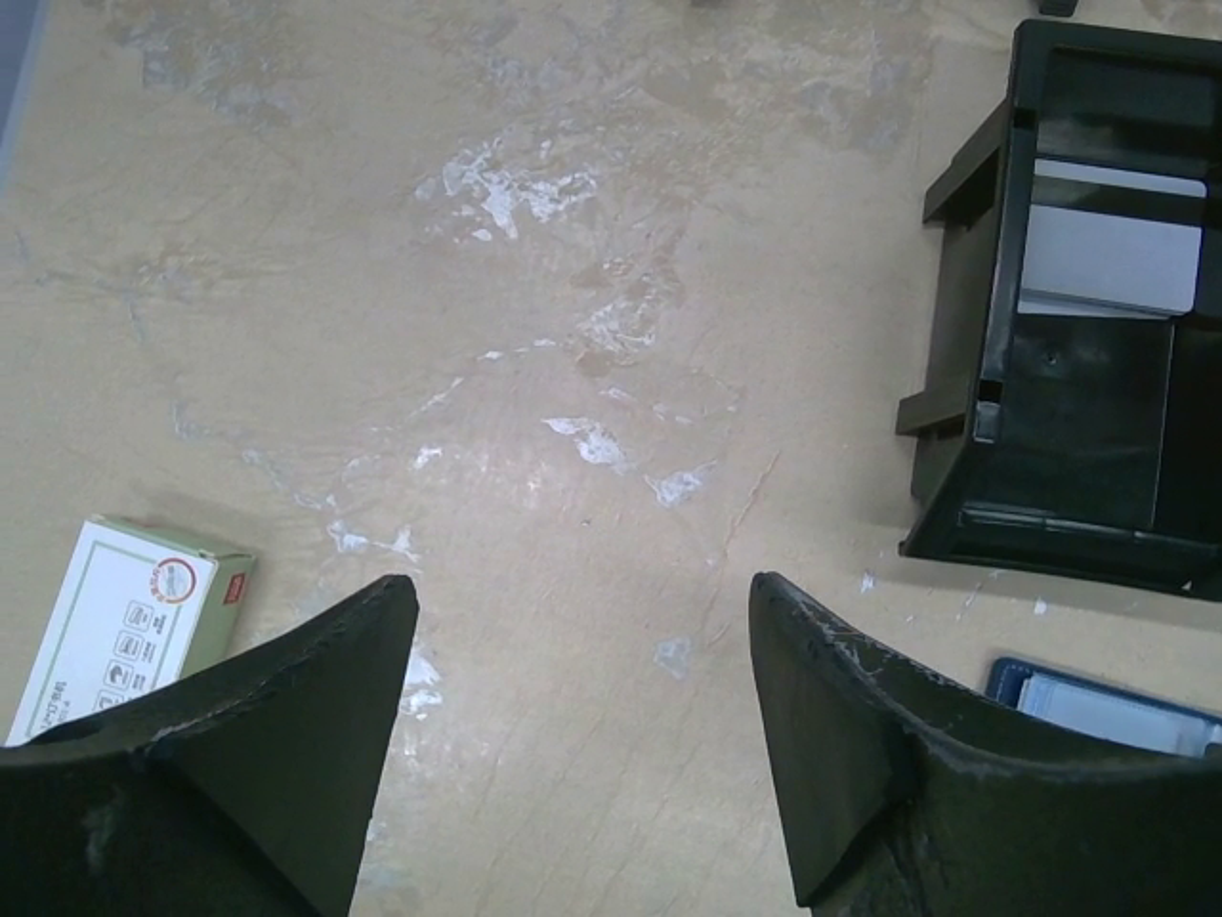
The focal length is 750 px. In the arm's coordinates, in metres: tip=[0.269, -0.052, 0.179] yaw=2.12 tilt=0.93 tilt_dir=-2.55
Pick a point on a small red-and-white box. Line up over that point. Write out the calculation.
Small red-and-white box: at (136, 623)
Spot straight below the gripper: (617, 562)
Error right in the image ≈ -0.183 m
Error up in the image ≈ -0.023 m
Image right, in the arm's axes = (cos(yaw), sin(yaw)) = (cos(2.12), sin(2.12)) = (-0.522, 0.853)
Image up, in the arm's axes = (-sin(yaw), cos(yaw)) = (-0.853, -0.522)
Move = error right × image right + error up × image up = -0.183 × (-0.522, 0.853) + (-0.023) × (-0.853, -0.522) = (0.115, -0.144) m
New position = tip + move = (0.269, -0.052) + (0.115, -0.144) = (0.384, -0.196) m
Length of the move = √(0.115² + (-0.144)²) = 0.184 m
Lined up already (within 0.02 m)? 0.184 ≥ 0.02, so no
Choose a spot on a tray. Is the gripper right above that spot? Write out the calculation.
Tray: at (991, 383)
Spot straight below the gripper: (617, 562)
Error right in the image ≈ 0.120 m
Error up in the image ≈ 0.059 m
Image right, in the arm's axes = (cos(yaw), sin(yaw)) = (cos(2.12), sin(2.12)) = (-0.522, 0.853)
Image up, in the arm's axes = (-sin(yaw), cos(yaw)) = (-0.853, -0.522)
Move = error right × image right + error up × image up = 0.120 × (-0.522, 0.853) + 0.059 × (-0.853, -0.522) = (-0.113, 0.072) m
New position = tip + move = (0.269, -0.052) + (-0.113, 0.072) = (0.156, 0.020) m
Length of the move = √((-0.113)² + 0.072²) = 0.134 m
Lined up (within 0.02 m)? 0.134 ≥ 0.02, so no
